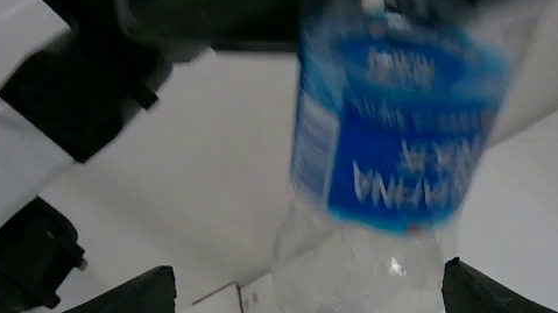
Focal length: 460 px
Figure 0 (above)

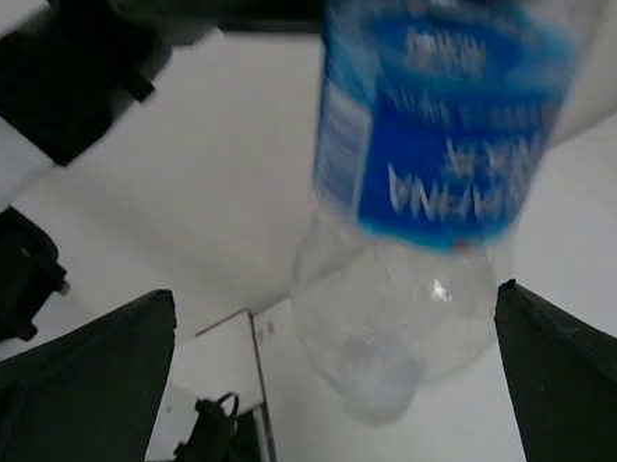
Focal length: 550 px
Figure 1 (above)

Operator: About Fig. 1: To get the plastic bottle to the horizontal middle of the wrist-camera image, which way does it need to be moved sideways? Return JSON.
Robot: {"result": "left"}
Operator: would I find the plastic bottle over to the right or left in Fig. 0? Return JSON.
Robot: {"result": "right"}
